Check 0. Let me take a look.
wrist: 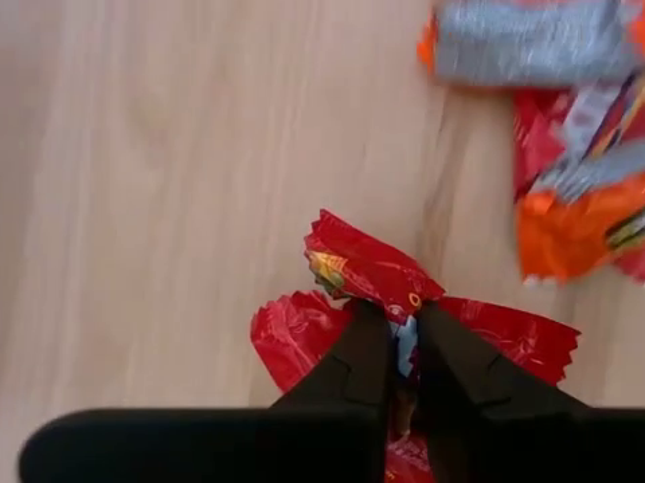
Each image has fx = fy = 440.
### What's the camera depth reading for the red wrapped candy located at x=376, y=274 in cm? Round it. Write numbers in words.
Ten centimetres

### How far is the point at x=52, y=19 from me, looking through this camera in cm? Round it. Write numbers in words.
Seventeen centimetres

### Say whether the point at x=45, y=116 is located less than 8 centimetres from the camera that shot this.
No

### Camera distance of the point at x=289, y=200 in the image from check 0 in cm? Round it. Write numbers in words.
Fifteen centimetres

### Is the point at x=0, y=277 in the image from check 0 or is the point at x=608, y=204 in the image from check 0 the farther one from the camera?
The point at x=0, y=277 in the image from check 0

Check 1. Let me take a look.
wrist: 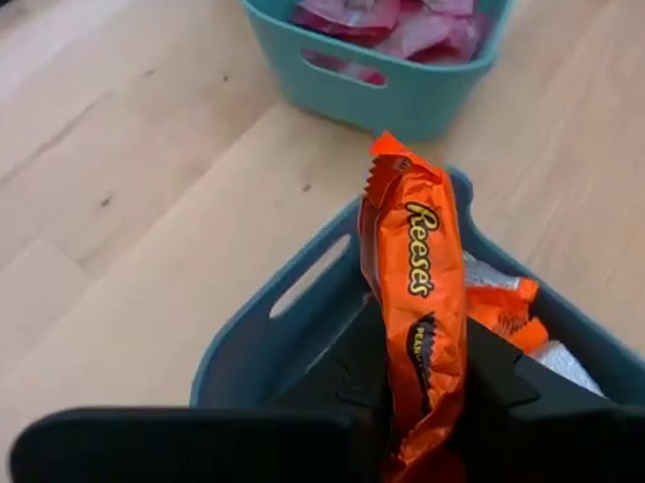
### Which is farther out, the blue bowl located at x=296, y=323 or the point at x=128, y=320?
The point at x=128, y=320

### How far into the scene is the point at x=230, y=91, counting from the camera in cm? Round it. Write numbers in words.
Thirty centimetres

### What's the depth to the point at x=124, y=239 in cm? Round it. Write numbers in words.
Twenty-six centimetres

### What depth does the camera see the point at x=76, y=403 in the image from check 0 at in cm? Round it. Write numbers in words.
Seventeen centimetres

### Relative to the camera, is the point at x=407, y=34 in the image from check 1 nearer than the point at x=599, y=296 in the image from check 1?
No

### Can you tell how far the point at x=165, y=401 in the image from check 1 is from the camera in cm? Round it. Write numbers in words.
Twenty-three centimetres

